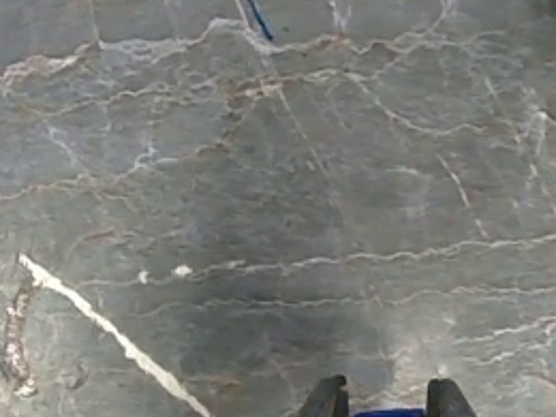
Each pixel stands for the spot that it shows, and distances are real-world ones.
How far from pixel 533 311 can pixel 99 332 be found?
8.6 centimetres

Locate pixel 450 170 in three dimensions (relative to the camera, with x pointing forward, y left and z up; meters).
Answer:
(0.165, -0.034, 0.008)

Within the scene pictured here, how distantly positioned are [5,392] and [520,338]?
9.9 centimetres

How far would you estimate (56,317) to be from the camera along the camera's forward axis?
15.6 cm

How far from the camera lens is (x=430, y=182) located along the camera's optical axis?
16.4cm

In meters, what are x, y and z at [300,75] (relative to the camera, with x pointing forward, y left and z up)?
(0.161, -0.005, 0.025)

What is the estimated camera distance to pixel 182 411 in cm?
15.9

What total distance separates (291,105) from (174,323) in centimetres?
4.6

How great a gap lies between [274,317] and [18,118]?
5.7cm

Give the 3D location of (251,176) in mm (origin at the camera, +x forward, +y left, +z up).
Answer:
(160, 4, 6)

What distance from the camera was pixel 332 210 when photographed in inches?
6.38

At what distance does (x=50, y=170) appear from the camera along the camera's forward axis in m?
0.156

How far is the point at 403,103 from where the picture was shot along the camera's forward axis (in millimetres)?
164

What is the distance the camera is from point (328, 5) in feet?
0.531

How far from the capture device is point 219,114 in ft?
0.524

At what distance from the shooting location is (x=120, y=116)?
6.21 inches

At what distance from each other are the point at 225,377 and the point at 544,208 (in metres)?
0.073
